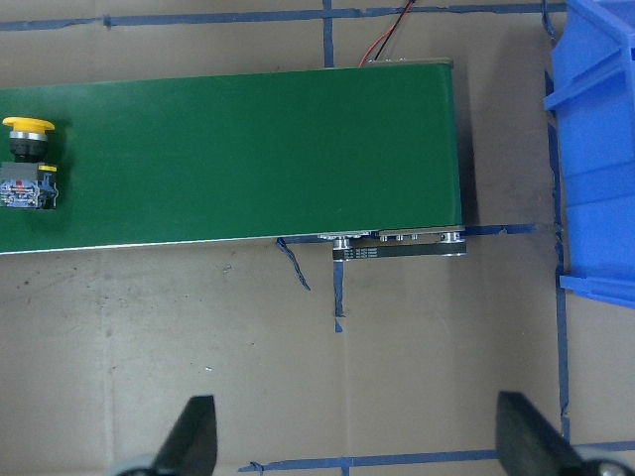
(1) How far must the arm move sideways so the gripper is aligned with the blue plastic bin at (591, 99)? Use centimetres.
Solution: Right: 23.8cm.
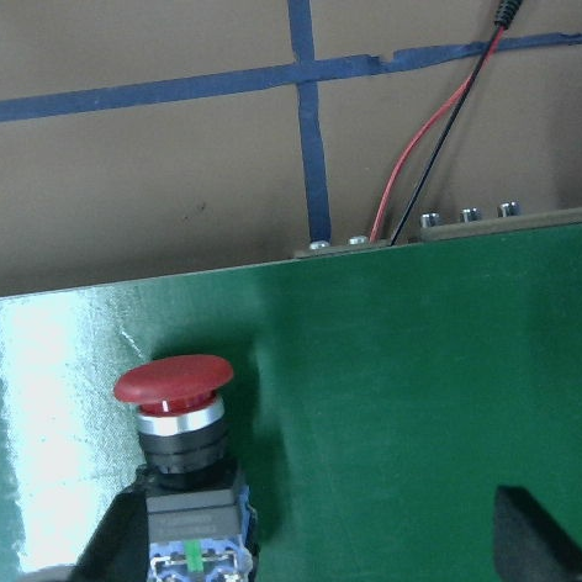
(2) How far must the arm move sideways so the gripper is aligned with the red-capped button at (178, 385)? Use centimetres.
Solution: Left: 4.4cm.
